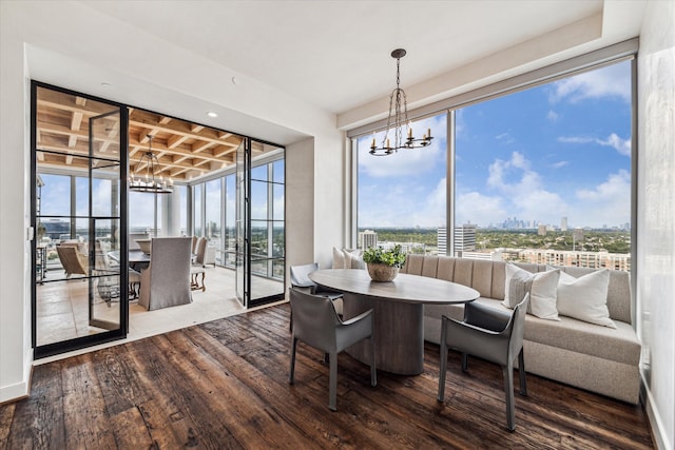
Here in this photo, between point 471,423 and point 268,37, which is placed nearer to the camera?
point 471,423

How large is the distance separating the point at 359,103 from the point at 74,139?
342 cm

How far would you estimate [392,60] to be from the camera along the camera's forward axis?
3164 millimetres

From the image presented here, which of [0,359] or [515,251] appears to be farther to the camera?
[515,251]

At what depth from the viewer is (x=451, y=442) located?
1.64 meters

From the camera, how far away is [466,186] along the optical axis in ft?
11.7

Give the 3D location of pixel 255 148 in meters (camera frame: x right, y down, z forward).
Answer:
(-1.28, -1.21, 4.45)

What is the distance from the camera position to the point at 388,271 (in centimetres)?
253

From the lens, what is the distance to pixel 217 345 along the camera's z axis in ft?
9.65

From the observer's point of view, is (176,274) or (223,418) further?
(176,274)

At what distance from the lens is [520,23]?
2.58m

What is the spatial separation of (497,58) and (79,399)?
4775 mm

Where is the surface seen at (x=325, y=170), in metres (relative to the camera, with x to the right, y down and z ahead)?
(-0.20, -0.88, 4.55)

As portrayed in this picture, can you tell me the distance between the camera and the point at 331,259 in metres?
4.64

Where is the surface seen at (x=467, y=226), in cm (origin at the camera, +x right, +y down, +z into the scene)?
(163, 1, 354)

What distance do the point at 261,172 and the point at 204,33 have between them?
6.77 ft

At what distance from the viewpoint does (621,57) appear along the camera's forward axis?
253 centimetres

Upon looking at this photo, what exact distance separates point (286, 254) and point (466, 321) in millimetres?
3150

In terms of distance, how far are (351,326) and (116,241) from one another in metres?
2.77

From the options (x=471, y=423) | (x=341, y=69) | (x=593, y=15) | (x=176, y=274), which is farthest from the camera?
(x=176, y=274)

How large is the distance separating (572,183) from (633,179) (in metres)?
0.44

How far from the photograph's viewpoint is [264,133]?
416 cm

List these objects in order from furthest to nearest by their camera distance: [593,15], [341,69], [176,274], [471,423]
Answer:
1. [176,274]
2. [341,69]
3. [593,15]
4. [471,423]
